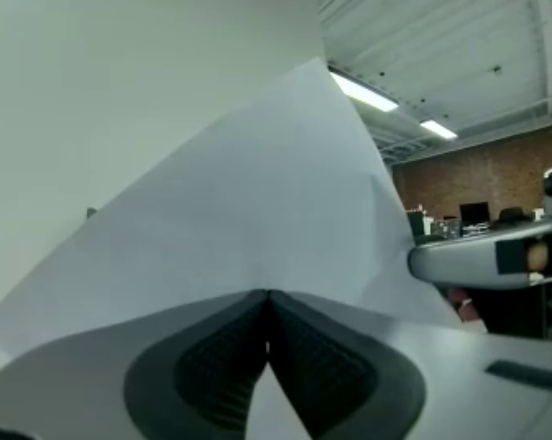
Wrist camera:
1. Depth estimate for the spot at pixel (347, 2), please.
137.9 cm
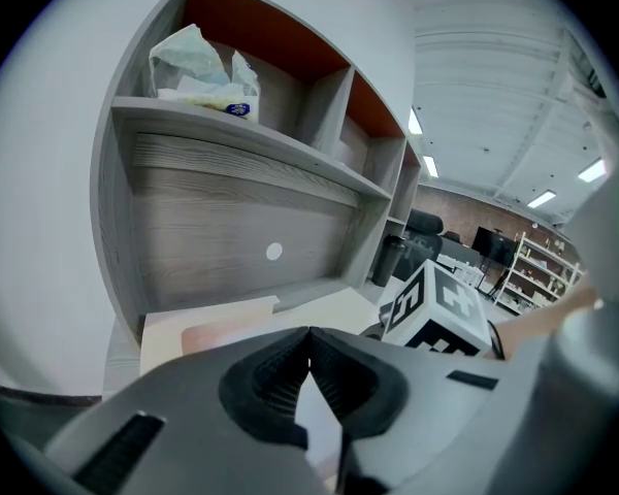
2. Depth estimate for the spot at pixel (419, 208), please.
439.9 cm
